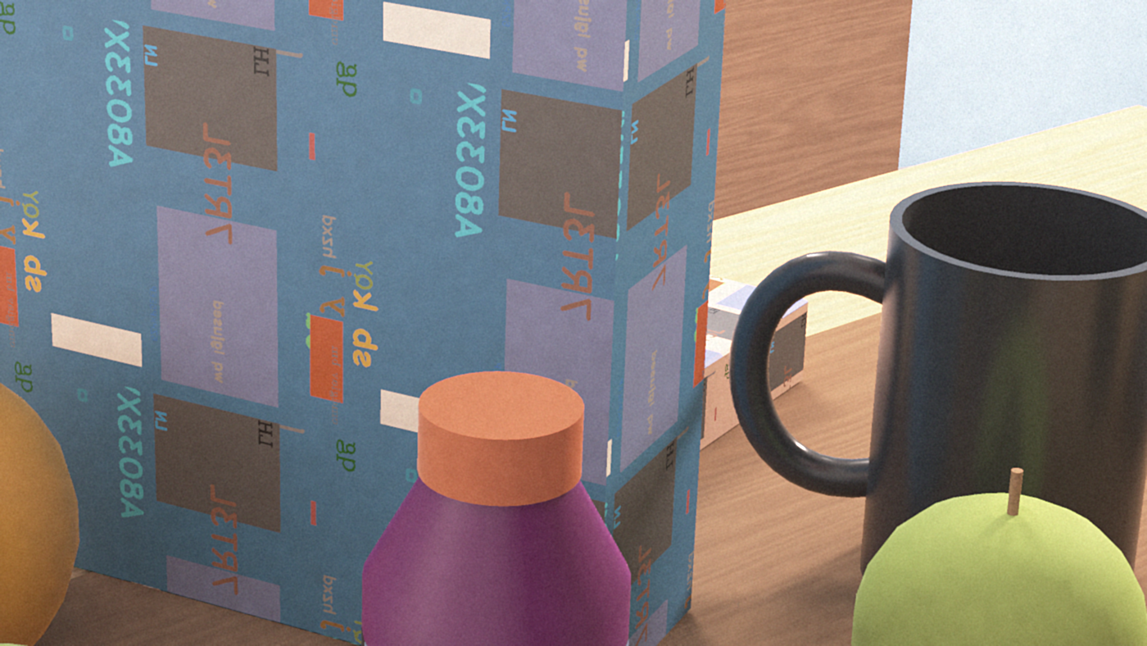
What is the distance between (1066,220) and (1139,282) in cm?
5.5

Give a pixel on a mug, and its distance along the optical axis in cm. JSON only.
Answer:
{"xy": [979, 357], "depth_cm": 61.0}

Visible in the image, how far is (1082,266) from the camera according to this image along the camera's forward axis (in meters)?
0.660

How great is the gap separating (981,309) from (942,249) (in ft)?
0.185

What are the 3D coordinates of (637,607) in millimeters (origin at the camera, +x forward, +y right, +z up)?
(608, 15, -66)

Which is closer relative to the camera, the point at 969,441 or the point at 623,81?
the point at 623,81

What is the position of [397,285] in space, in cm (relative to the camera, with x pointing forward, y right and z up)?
(58.1, -3.9, 0.8)

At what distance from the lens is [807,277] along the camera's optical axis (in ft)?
2.102

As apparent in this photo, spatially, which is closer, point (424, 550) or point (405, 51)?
point (424, 550)

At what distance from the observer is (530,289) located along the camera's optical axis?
567mm

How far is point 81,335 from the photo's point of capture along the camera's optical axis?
24.63 inches

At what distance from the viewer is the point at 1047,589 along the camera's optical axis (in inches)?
21.55

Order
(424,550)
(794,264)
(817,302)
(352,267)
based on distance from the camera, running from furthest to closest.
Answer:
1. (817,302)
2. (794,264)
3. (352,267)
4. (424,550)

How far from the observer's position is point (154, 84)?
0.592 metres

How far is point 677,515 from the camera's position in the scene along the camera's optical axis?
62.0 centimetres

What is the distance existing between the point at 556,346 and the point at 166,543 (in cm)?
12.5

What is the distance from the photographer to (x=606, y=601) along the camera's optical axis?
0.478m

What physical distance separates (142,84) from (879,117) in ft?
9.971
